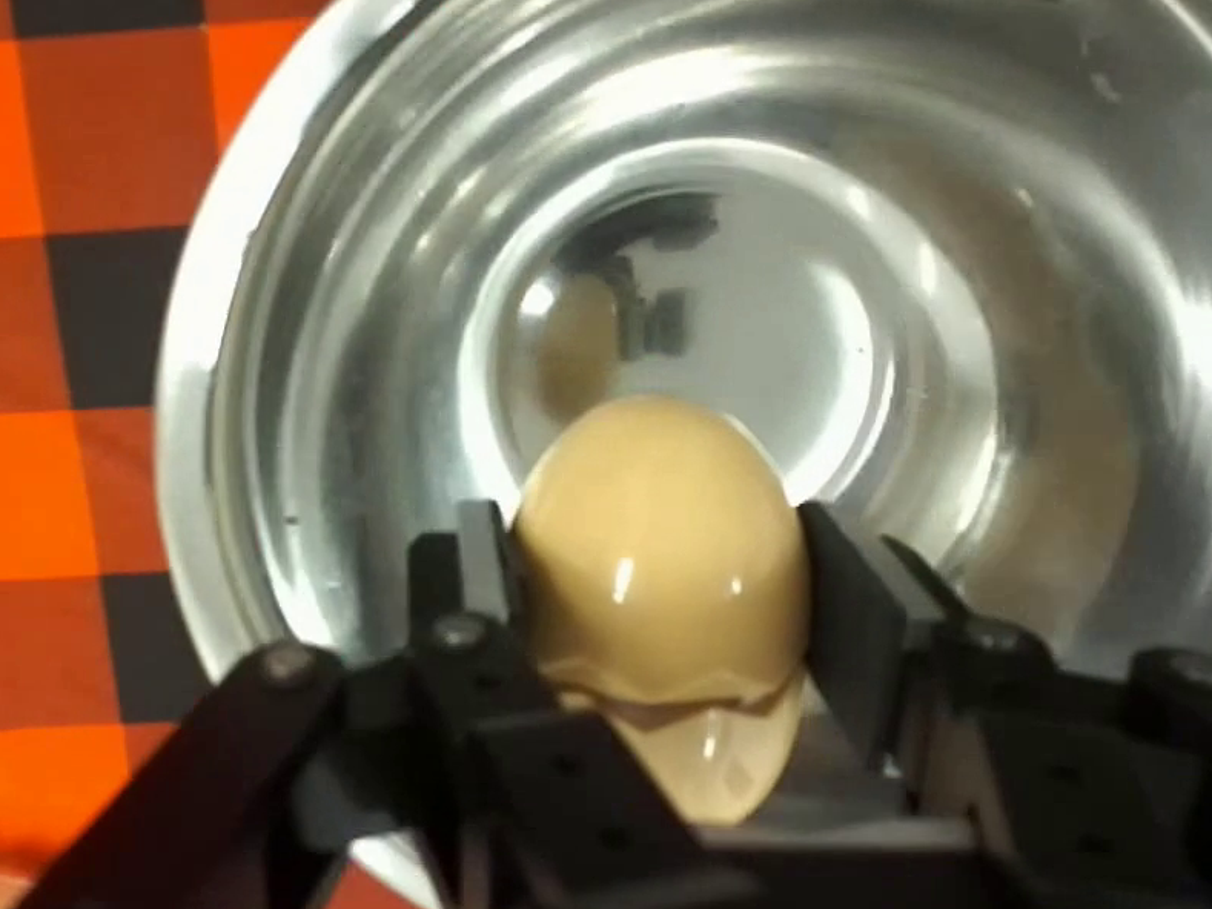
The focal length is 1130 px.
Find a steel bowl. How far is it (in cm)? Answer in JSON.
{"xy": [913, 172], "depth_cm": 21.9}
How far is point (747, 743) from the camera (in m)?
0.155
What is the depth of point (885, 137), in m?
0.217
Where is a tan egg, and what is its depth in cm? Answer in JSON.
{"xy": [661, 544], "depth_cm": 15.1}
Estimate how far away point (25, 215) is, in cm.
24.6
